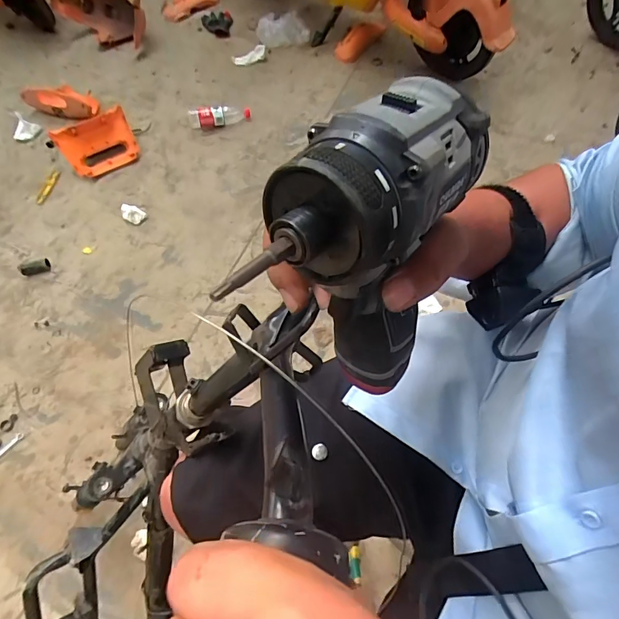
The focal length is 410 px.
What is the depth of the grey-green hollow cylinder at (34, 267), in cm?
117.5
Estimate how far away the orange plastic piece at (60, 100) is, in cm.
148.8
